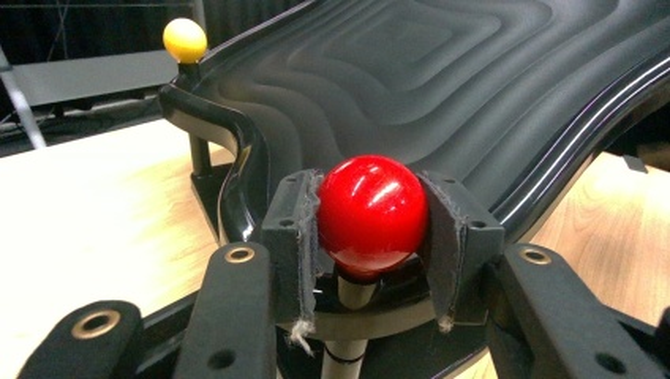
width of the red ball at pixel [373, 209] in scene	3.1cm
